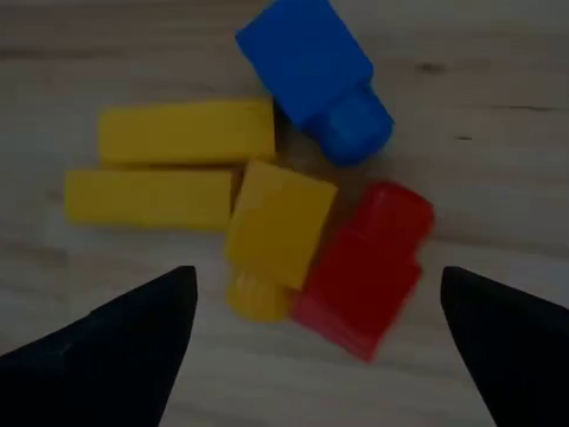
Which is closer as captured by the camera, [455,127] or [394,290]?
[394,290]

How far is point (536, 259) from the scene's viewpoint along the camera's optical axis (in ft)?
0.480

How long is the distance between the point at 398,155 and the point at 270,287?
0.236 feet

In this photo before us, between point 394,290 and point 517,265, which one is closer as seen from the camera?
point 394,290

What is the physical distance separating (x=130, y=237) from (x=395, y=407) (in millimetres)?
138

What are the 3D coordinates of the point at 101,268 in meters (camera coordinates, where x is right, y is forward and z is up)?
(-0.087, 0.182, -0.026)

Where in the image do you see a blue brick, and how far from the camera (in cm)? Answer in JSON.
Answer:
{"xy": [311, 77], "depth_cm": 12.6}

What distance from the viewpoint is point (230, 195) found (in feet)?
0.497

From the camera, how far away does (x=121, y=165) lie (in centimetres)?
16.5

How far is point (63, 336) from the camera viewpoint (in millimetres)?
65

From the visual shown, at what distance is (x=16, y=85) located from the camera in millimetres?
184

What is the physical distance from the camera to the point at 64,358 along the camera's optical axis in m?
0.057

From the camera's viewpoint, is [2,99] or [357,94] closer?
[357,94]

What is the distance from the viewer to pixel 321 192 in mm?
130

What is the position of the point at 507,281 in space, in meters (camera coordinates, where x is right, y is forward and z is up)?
(0.087, 0.149, -0.027)

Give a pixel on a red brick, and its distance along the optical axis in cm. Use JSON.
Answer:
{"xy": [364, 267], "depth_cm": 12.8}

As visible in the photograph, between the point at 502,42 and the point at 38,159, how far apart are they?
20.7 centimetres

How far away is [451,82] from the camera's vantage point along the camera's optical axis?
0.483 feet

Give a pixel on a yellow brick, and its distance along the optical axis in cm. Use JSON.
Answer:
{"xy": [276, 231], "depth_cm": 13.3}

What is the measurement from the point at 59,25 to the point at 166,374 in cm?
17.1
